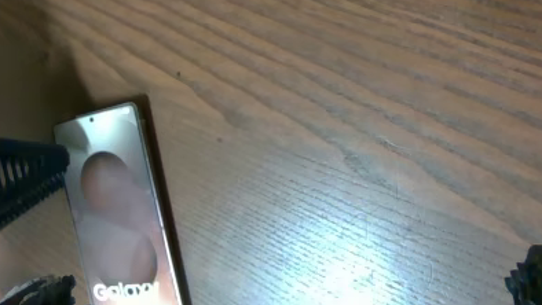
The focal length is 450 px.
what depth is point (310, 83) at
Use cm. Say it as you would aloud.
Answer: twenty-six centimetres
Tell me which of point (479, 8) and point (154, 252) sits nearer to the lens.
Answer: point (479, 8)
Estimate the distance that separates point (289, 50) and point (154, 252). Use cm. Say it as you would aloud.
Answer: sixteen centimetres
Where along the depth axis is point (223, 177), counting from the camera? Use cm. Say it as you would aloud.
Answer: twenty-nine centimetres
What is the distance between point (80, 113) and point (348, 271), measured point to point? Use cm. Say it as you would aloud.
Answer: twenty-two centimetres
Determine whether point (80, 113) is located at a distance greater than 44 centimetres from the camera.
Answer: no
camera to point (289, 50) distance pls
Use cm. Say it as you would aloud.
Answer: twenty-six centimetres
